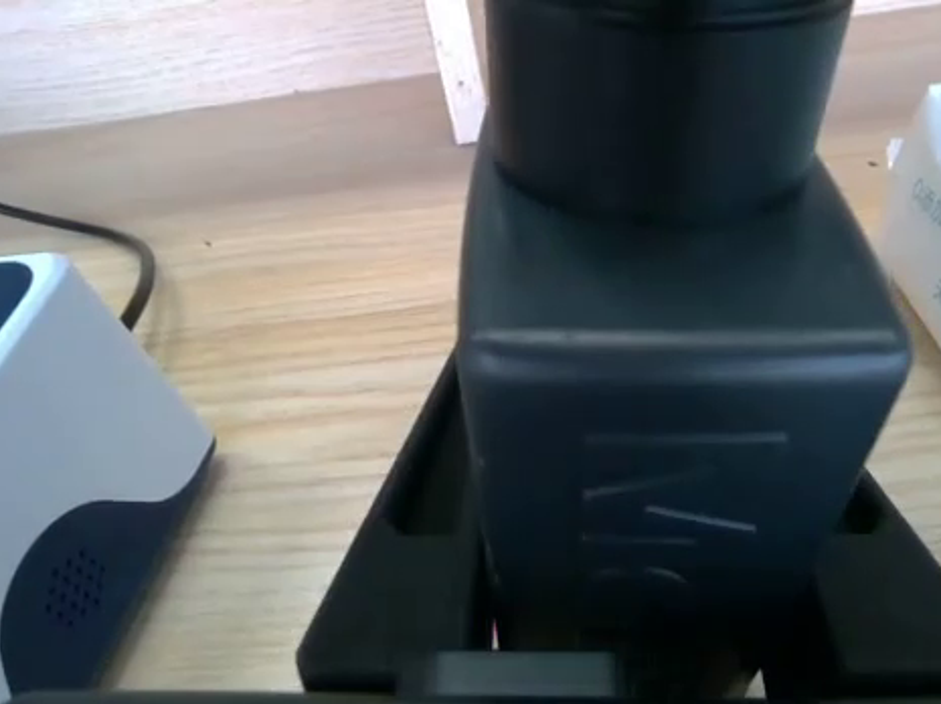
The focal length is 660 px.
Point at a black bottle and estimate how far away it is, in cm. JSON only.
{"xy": [685, 336], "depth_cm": 5.2}
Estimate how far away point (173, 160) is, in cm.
33.4
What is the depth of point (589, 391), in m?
0.052
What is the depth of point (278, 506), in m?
0.168
